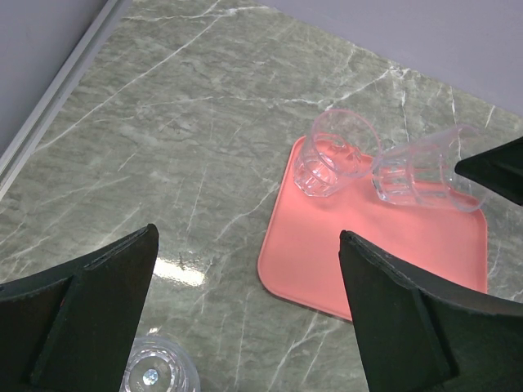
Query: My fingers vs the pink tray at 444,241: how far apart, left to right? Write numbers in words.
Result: right two hundred sixty millimetres
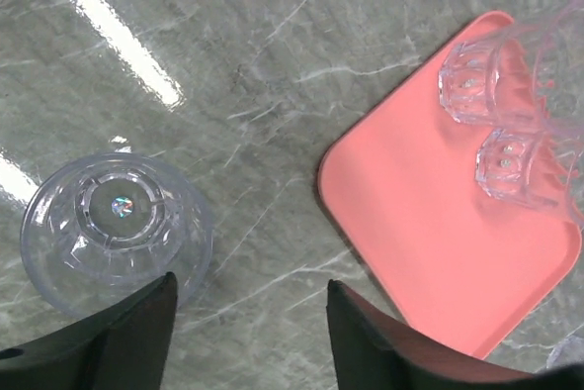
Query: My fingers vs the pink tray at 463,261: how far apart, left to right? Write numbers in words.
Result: right two hundred two millimetres
